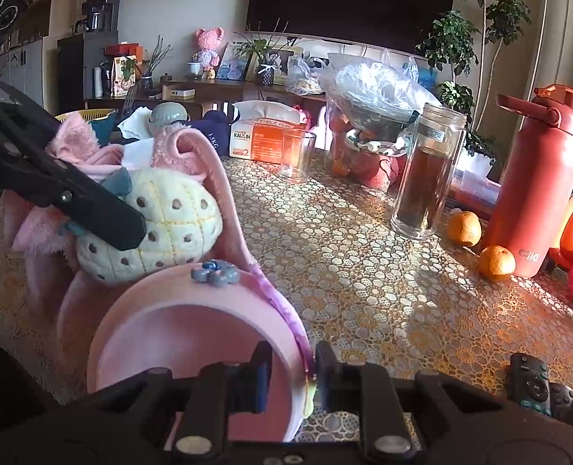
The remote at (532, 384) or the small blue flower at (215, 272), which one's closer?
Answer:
The small blue flower.
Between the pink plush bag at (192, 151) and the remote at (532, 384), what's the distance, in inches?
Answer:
11.9 inches.
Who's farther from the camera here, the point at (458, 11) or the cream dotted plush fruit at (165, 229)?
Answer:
The point at (458, 11).
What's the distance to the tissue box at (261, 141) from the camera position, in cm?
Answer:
59.5 centimetres.
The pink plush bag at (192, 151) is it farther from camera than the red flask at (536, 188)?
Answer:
Nope.
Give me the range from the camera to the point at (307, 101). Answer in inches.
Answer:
71.7 inches.
